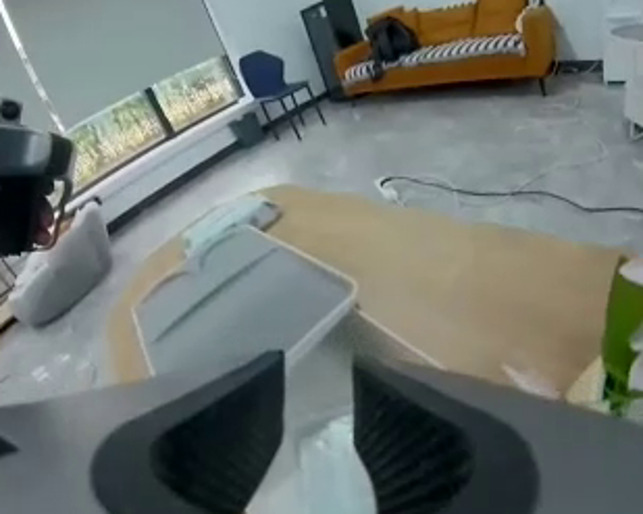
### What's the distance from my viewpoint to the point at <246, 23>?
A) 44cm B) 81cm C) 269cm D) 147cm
C) 269cm

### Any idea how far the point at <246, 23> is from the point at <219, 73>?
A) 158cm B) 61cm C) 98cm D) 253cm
B) 61cm

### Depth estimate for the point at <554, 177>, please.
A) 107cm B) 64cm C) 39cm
A) 107cm

